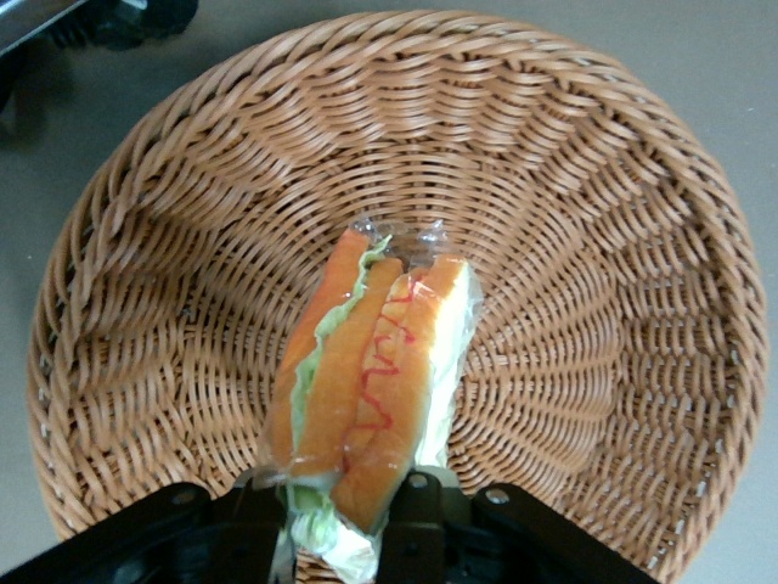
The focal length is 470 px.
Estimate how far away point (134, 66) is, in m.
0.197
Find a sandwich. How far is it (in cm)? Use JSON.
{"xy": [368, 371], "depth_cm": 13.5}
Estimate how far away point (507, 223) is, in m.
0.215
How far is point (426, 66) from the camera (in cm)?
17.0
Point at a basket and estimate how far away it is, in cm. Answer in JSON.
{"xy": [612, 394], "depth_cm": 24.4}
